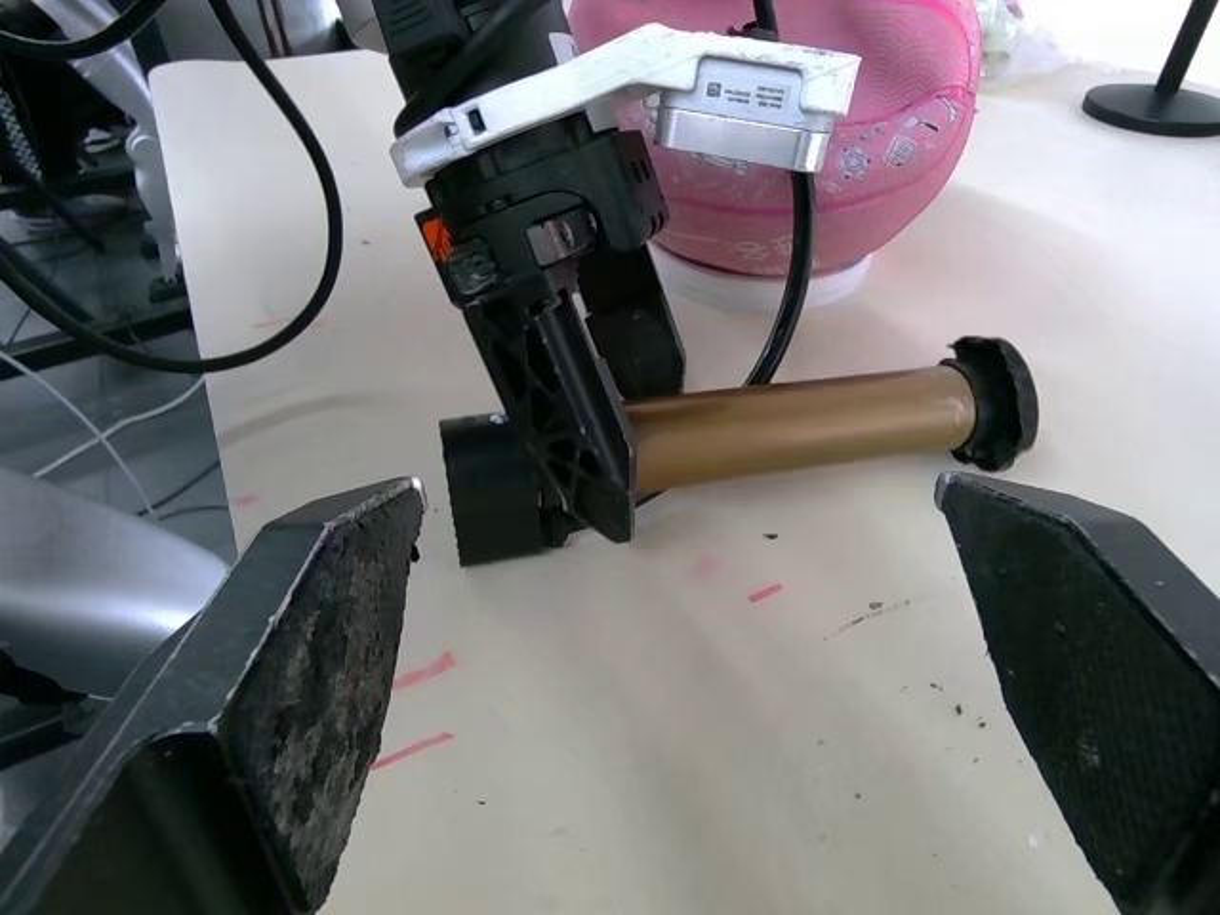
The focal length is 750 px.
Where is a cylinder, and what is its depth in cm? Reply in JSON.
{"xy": [710, 437], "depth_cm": 22.8}
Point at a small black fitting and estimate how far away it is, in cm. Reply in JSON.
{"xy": [988, 363], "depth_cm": 25.6}
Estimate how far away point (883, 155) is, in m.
0.272
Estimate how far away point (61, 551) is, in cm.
36.8
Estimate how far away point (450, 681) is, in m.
0.205
